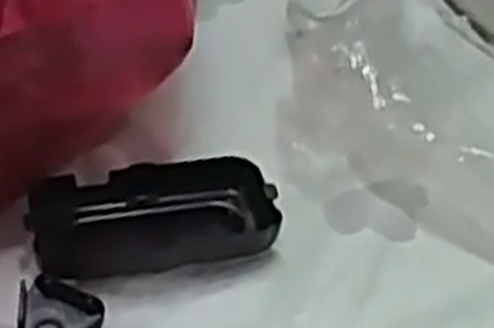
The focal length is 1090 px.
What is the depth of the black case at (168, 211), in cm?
50.0
